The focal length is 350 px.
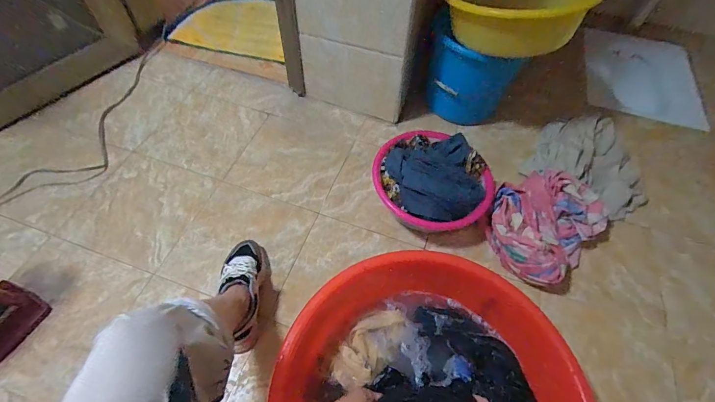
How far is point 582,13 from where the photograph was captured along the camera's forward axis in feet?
2.78

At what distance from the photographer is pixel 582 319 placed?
32.69 inches

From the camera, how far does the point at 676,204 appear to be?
3.417 ft

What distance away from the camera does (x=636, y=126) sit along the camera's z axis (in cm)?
119.1

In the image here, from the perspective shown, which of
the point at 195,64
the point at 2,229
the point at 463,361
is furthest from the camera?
the point at 195,64

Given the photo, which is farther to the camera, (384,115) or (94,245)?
(384,115)

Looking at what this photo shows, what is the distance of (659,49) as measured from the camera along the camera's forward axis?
158.6 centimetres

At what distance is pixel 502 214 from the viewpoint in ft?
2.84

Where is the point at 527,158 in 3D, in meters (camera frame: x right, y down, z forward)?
(0.515, -0.130, 1.045)

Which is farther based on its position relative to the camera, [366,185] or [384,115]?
[384,115]

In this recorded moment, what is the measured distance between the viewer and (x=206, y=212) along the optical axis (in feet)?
2.99

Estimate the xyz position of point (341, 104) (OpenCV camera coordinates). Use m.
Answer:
(-0.054, -0.320, 1.145)

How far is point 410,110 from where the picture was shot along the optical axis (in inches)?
44.90

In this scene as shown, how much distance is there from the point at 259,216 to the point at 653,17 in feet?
6.36

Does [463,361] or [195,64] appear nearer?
[463,361]

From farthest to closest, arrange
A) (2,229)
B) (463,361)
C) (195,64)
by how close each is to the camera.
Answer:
(195,64) > (2,229) > (463,361)

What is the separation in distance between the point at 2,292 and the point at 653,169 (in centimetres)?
172.6

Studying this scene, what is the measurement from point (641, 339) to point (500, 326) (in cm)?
37.4

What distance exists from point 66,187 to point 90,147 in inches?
6.69

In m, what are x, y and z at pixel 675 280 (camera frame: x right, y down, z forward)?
(0.828, 0.208, 0.901)

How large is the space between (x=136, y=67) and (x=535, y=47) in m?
1.25

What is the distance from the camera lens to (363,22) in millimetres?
930

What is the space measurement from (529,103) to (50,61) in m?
1.48
